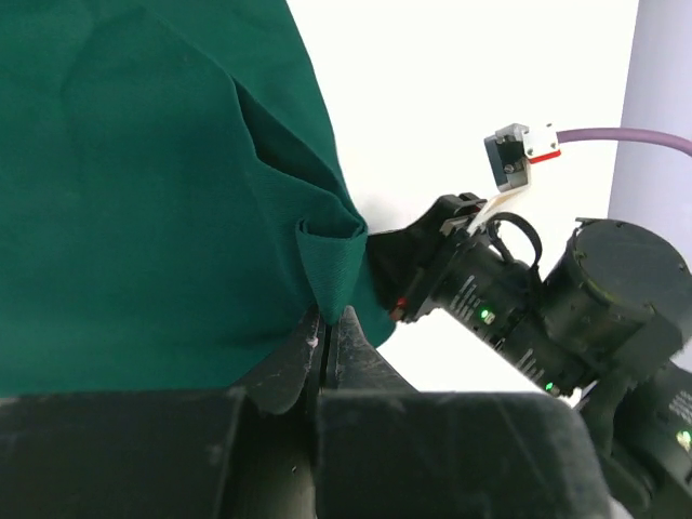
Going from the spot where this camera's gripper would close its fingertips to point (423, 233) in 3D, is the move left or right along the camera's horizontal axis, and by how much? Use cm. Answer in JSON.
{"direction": "right", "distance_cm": 5.8}

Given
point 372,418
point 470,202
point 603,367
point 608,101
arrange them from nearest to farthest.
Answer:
1. point 372,418
2. point 603,367
3. point 470,202
4. point 608,101

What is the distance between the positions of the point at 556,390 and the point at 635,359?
2.33 inches

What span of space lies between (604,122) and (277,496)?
0.665 meters

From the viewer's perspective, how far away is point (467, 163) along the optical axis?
1.453 ft

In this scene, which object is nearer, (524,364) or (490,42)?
(524,364)

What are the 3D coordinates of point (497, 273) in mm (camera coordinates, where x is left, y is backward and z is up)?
(-101, -286, -5)

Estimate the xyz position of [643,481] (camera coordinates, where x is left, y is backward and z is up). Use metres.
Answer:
(-0.159, -0.226, -0.117)

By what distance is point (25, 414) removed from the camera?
0.032m

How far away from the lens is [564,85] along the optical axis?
507 mm

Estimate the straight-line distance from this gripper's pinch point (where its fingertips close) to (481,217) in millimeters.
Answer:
173

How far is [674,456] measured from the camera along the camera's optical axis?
0.222 meters

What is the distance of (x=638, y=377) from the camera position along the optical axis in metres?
0.223

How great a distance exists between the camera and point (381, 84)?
368 millimetres

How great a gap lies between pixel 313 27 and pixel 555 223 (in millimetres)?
394

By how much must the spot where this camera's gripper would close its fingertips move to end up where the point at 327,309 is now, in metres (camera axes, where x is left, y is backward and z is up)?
(0.001, 0.018, 0.003)

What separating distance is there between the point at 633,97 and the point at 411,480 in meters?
0.754

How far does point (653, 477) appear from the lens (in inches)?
8.86

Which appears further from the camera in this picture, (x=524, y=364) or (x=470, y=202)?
(x=470, y=202)

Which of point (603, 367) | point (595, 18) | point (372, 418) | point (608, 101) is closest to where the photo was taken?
point (372, 418)

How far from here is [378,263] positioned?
33.6cm

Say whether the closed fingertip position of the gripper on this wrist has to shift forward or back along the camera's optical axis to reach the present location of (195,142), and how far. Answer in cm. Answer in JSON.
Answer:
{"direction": "forward", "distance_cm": 7.7}

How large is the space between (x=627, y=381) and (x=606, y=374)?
10mm

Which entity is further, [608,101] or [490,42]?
[608,101]

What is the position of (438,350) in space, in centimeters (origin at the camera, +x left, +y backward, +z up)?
(-10.1, -47.6, -9.6)

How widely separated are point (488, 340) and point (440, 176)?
19.6cm

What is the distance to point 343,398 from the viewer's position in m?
0.033
